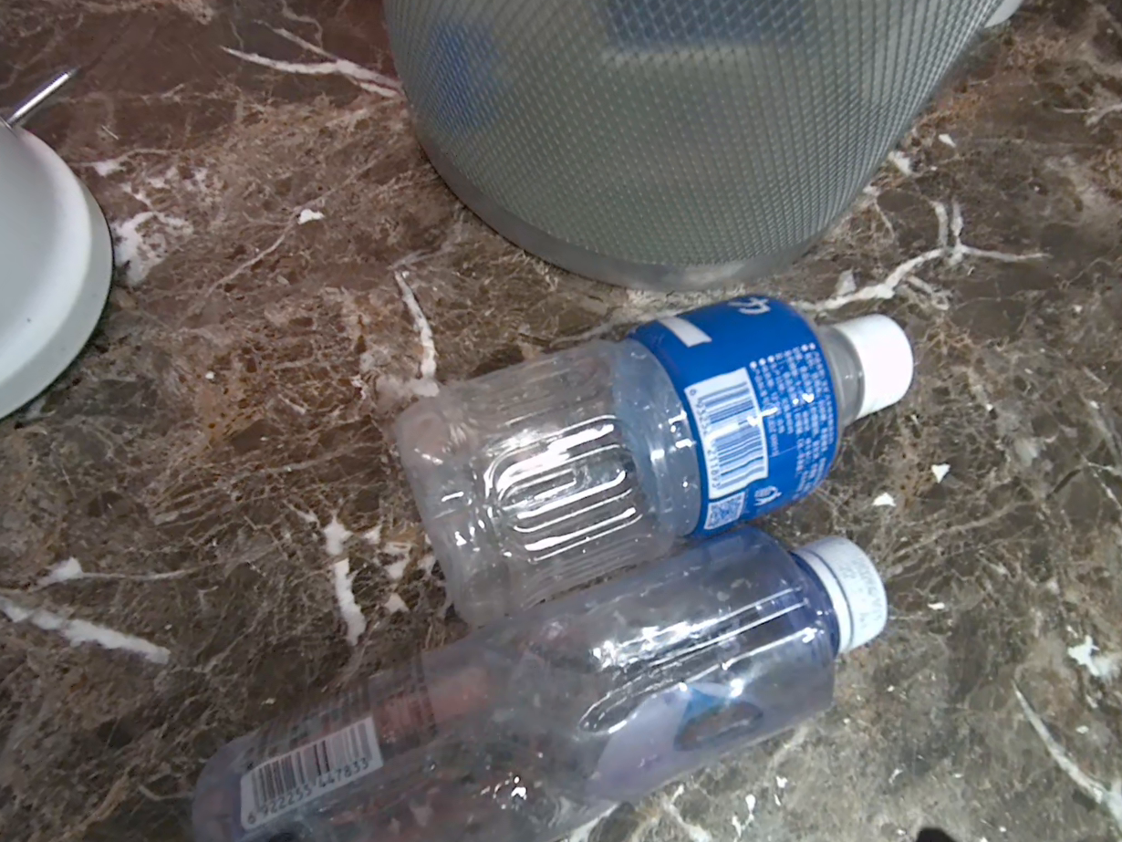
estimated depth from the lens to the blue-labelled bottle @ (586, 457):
16.0cm
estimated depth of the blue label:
16.9cm
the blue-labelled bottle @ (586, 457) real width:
5.7cm
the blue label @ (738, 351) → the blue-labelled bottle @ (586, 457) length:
5.1cm
